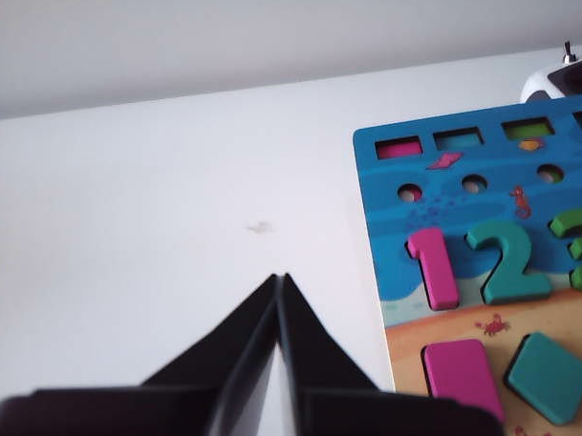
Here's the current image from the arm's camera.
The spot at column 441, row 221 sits 20.2 cm from the camera.
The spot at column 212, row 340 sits 8.0 cm from the camera.
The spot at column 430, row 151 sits 22.5 cm from the camera.
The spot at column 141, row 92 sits 48.8 cm from the camera.
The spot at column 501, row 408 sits 15.0 cm from the camera.
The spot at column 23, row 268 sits 32.8 cm from the camera.
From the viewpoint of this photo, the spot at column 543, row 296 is 17.3 cm away.
